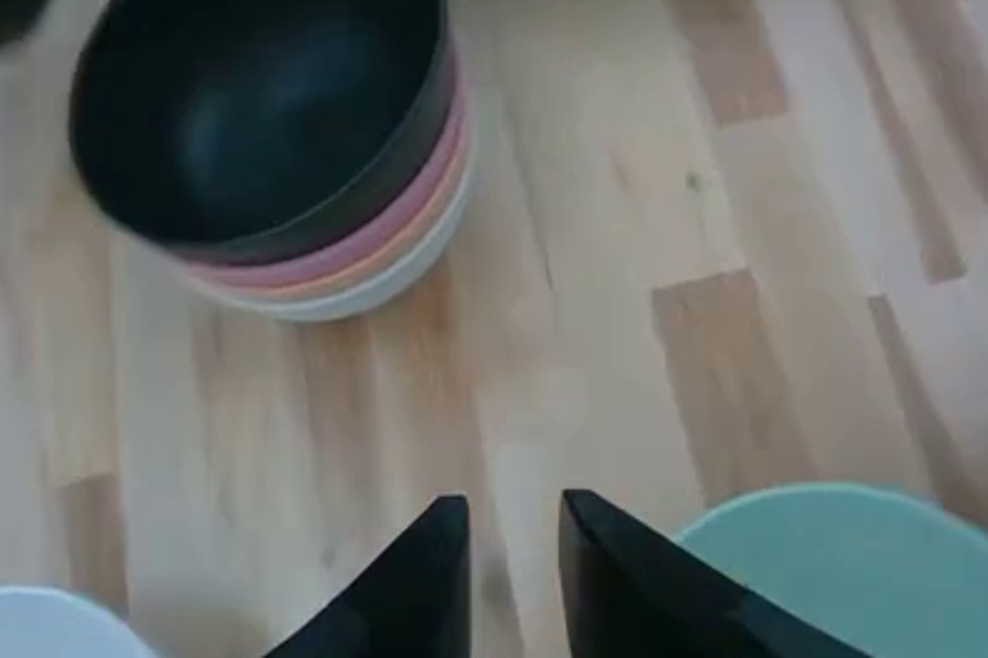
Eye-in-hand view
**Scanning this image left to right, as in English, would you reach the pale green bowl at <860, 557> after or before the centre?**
after

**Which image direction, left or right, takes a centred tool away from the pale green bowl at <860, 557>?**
left

